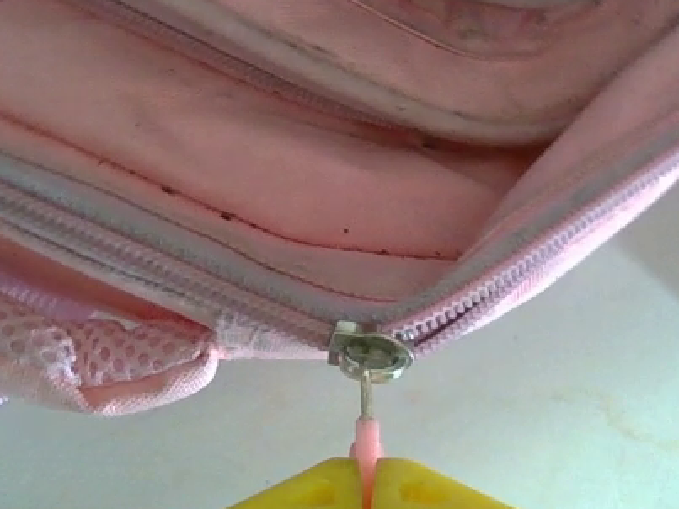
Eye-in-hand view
How far away does the spot at pixel 347,380 sit from the point where this was shot? Round it.
Answer: 19 centimetres
The spot at pixel 639,322 further away than the spot at pixel 174,499? Reply YES or NO.
Answer: YES
For this photo, is the spot at pixel 128,459 or the spot at pixel 600,314 closer to the camera?
Answer: The spot at pixel 128,459
